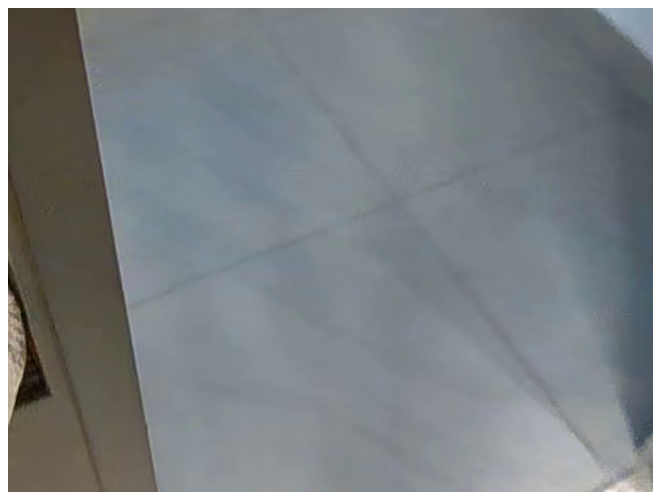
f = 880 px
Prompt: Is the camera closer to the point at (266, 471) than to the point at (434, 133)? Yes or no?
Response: Yes.

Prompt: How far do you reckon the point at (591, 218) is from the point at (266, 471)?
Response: 2.4 feet.

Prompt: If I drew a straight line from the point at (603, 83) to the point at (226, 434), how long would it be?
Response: 3.3 feet.

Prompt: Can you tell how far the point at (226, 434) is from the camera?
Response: 4.0 feet.

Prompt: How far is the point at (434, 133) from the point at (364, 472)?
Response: 2.2 feet.

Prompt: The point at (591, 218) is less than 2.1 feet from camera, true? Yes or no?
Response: No.

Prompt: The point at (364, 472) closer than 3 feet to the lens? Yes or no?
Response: No.

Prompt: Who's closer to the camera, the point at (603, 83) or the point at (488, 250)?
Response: The point at (488, 250).

